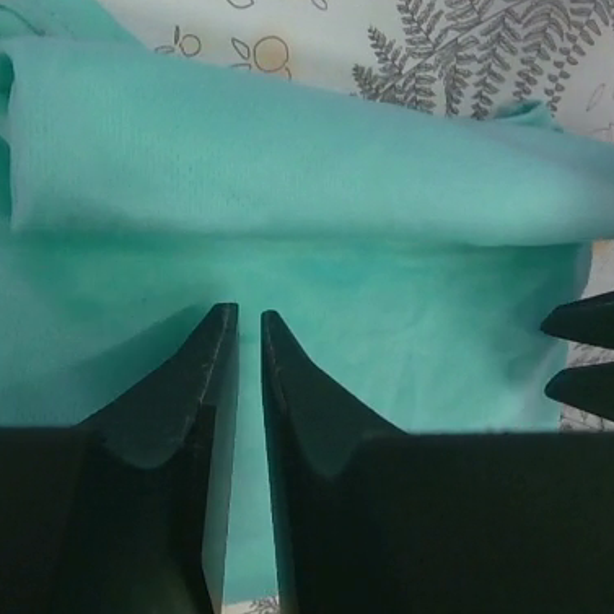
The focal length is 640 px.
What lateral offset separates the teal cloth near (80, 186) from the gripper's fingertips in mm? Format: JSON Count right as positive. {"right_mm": -28}
